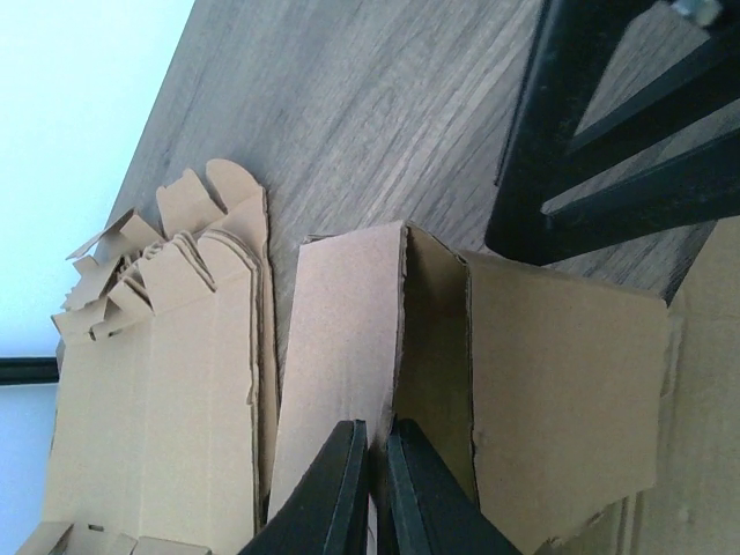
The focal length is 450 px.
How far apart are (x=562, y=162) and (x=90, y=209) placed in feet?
2.047

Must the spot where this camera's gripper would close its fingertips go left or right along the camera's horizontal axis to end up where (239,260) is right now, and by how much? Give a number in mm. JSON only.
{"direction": "left", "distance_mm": 92}

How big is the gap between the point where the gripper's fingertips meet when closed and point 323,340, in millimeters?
27

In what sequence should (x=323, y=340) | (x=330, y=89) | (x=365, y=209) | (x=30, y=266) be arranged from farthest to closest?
(x=30, y=266)
(x=330, y=89)
(x=365, y=209)
(x=323, y=340)

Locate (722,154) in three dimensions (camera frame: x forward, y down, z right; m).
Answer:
(0.077, -0.022, 0.060)

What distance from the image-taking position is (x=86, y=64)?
0.463 m

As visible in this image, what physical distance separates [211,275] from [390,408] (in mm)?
282

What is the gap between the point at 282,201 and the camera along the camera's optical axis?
314mm

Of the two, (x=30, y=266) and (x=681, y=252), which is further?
(x=30, y=266)

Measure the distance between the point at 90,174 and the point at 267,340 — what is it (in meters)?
0.398

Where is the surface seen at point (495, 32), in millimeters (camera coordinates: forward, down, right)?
(213, -118, 57)

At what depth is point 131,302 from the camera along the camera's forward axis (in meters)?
0.398

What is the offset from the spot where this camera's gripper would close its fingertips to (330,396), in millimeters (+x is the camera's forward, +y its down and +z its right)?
(7, -9, -11)

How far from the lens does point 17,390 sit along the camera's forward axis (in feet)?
2.112

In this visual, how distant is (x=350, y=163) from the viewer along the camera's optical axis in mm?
271

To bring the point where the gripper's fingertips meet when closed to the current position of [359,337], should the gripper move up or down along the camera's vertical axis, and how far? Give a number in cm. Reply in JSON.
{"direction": "up", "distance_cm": 2.3}

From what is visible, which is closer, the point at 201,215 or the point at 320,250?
the point at 320,250

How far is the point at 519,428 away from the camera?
10.9 cm

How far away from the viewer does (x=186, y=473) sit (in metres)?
0.317

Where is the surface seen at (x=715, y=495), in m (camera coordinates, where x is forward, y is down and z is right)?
(0.141, 0.067, 0.107)

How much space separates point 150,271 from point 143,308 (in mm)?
49

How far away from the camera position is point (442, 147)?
0.746 feet

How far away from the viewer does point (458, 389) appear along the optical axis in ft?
0.334

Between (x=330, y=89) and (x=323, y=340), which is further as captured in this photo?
(x=330, y=89)

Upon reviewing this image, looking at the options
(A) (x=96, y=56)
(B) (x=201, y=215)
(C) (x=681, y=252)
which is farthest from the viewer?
(A) (x=96, y=56)

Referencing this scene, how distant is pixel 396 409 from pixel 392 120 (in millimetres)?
201

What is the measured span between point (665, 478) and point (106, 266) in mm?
463
